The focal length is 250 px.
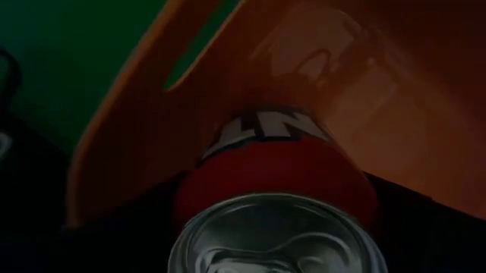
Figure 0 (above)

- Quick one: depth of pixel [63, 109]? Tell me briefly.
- The depth of pixel [63, 109] is 7.3 in.
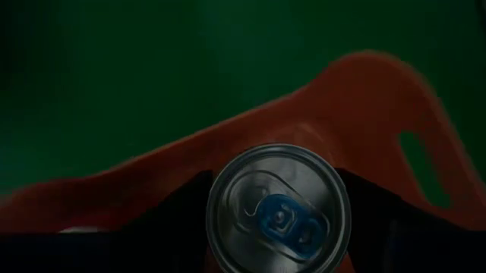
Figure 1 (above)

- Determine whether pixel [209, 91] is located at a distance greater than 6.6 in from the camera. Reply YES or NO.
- YES.
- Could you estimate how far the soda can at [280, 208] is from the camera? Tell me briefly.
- The soda can at [280, 208] sits 3.4 in from the camera.
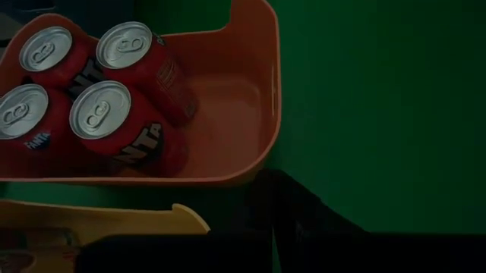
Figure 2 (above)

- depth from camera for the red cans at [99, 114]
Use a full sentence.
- The camera is separated from the red cans at [99, 114] by 7.8 in.
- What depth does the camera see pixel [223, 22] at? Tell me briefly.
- Along the camera's viewing axis, pixel [223, 22] is 15.0 in out.
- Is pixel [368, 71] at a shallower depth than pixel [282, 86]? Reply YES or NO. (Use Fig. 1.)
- YES.
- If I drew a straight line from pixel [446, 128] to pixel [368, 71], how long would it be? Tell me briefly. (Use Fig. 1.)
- Going straight from pixel [446, 128] to pixel [368, 71] covers 2.4 in.
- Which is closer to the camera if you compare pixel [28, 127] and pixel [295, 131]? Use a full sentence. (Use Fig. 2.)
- Looking at pixel [28, 127] and pixel [295, 131], what sits nearer the lens is pixel [28, 127].
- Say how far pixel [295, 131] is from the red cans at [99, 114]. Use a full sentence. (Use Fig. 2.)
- In the real scene, pixel [295, 131] and the red cans at [99, 114] are separated by 8.2 in, point to point.
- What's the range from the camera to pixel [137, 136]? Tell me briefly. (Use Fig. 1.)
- The picture puts pixel [137, 136] at a depth of 9.7 in.
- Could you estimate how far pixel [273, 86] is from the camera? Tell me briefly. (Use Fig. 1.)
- Pixel [273, 86] sits 10.3 in from the camera.
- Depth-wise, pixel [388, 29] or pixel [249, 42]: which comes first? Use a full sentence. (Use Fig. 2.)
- Out of pixel [388, 29] and pixel [249, 42], closest to the camera is pixel [249, 42].
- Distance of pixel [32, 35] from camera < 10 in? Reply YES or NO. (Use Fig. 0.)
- YES.
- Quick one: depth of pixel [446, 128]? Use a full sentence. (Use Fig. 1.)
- Seen from the camera, pixel [446, 128] lies at a depth of 6.1 in.
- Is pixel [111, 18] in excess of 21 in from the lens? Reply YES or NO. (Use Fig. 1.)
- NO.
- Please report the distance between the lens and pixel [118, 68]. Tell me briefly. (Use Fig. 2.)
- Pixel [118, 68] is at a depth of 8.3 in.
